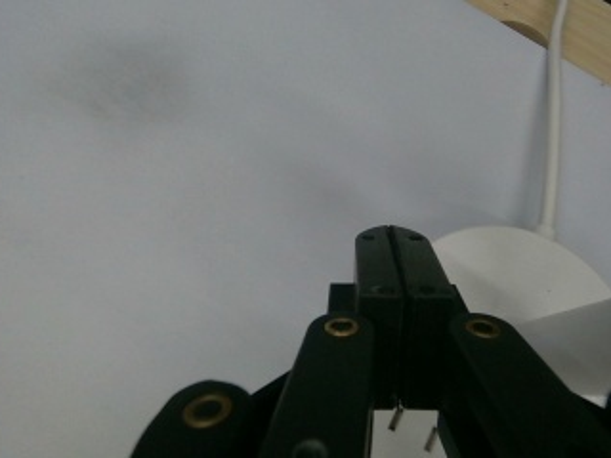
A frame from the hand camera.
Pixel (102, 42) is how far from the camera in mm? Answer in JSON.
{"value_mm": 217}

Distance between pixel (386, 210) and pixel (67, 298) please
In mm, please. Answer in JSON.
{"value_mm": 136}

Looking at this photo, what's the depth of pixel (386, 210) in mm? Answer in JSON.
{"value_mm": 187}

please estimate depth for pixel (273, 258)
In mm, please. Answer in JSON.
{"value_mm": 179}

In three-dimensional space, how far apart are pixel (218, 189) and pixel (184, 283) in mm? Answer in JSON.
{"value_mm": 44}

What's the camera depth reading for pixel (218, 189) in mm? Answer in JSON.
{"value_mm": 190}

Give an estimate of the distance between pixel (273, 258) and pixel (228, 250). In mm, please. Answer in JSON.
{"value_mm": 20}

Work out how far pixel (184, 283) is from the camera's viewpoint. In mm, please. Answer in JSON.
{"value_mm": 175}

